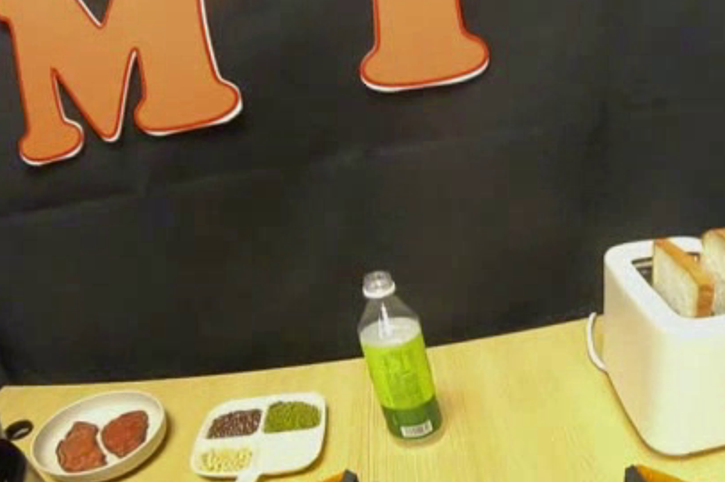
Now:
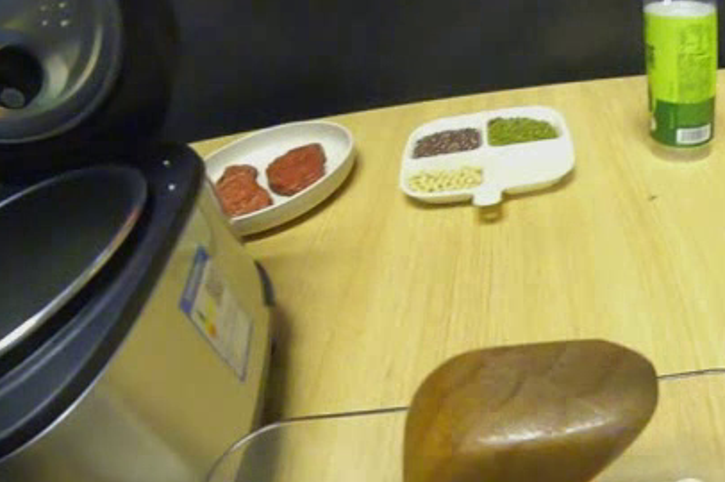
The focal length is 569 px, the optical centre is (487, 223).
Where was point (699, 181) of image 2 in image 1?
[419, 467]
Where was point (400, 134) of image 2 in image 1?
[203, 411]
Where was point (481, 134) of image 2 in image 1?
[261, 418]
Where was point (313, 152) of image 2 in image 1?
[138, 418]
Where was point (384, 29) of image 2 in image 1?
[195, 305]
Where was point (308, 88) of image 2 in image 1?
[141, 351]
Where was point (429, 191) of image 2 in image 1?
[210, 470]
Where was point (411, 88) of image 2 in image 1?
[222, 359]
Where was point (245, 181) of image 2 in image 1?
[86, 438]
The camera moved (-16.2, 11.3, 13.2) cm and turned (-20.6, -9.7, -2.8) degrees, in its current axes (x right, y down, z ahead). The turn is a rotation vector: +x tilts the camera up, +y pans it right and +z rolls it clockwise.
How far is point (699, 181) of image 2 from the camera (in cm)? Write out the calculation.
In image 1: (419, 467)
Lens distortion: too large to triangulate
Estimated depth ~ 45.6 cm
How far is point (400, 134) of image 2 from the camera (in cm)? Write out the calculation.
In image 1: (203, 411)
Lens distortion: too large to triangulate
Estimated depth ~ 63.7 cm
